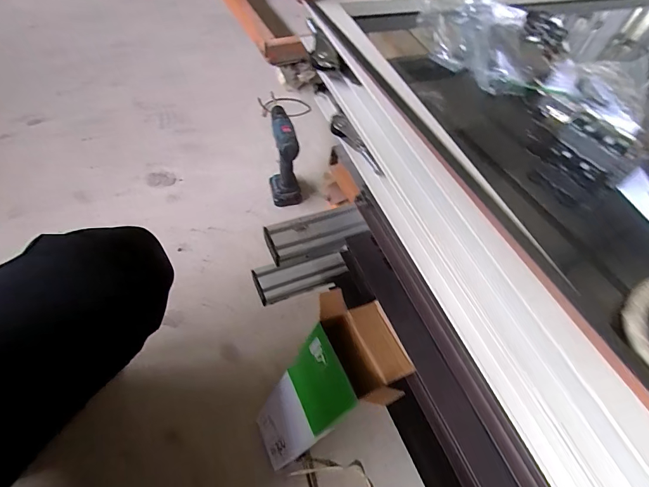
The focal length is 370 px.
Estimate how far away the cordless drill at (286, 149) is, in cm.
89.4
